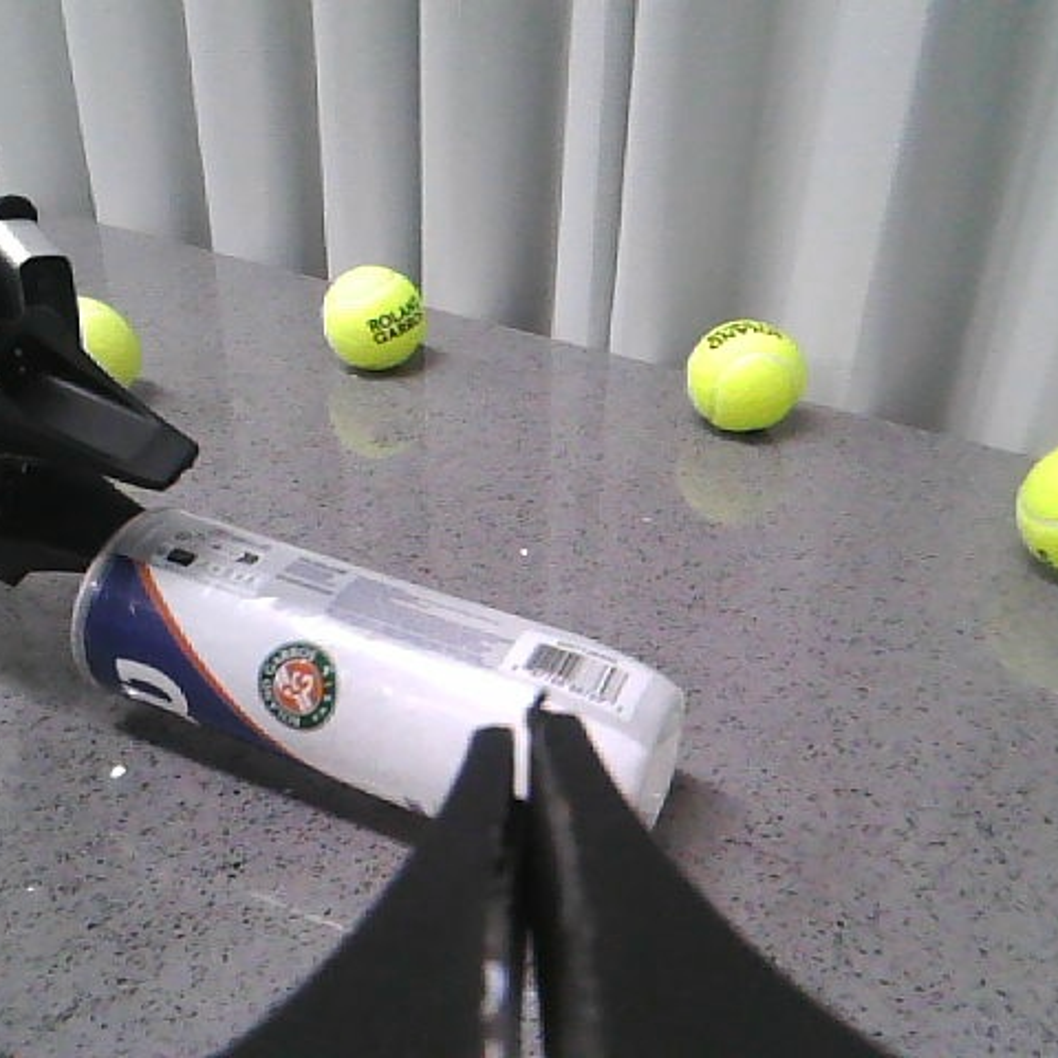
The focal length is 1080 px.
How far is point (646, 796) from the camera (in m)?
0.329
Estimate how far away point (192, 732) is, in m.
0.417
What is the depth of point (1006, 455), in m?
0.650
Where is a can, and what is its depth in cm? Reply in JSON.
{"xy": [366, 673], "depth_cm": 34.0}
